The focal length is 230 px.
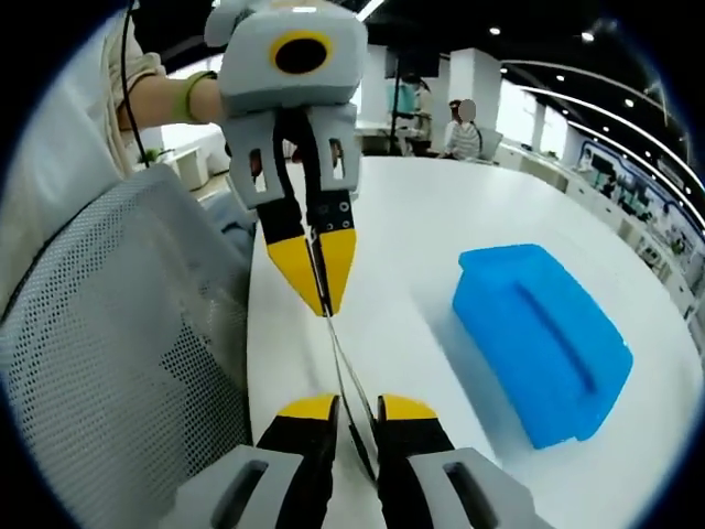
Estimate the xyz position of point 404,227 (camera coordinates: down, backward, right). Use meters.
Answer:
(-0.075, -0.306, 0.067)

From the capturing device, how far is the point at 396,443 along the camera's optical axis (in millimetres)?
62

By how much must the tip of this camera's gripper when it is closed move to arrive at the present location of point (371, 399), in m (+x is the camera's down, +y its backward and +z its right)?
(0.014, -0.013, 0.007)

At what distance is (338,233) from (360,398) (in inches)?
4.13

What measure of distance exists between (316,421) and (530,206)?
0.62 meters

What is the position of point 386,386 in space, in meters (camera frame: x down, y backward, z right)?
(0.070, -0.146, 0.021)

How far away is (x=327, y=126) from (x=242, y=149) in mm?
51

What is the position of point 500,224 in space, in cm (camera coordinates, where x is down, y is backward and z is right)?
(-10.1, -33.6, 25.0)

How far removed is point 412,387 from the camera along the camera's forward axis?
0.475 feet

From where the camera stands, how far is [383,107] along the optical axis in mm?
3451

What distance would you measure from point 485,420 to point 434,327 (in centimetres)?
8.7

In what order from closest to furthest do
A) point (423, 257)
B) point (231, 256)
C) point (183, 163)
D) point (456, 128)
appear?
1. point (231, 256)
2. point (423, 257)
3. point (456, 128)
4. point (183, 163)

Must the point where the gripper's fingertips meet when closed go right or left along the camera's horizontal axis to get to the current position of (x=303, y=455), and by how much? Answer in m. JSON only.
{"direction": "left", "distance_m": 0.019}

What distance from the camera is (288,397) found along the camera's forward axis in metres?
0.14

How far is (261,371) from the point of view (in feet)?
0.50

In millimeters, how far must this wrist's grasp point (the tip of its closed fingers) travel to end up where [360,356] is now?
40

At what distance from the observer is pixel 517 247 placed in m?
0.19

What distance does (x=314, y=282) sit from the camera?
125 millimetres

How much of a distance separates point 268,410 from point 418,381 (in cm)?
10.4

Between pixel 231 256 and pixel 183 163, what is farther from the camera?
pixel 183 163

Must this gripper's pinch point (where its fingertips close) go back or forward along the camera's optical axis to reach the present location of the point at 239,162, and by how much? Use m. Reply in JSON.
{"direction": "back", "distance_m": 0.023}

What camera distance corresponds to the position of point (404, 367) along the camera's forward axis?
15.7 cm

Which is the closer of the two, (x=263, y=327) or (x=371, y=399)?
(x=371, y=399)

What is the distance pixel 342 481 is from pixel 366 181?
0.49 meters

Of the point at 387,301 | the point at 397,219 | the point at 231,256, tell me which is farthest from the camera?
the point at 397,219

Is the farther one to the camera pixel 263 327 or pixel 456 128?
pixel 456 128

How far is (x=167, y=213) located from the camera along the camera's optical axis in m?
0.15
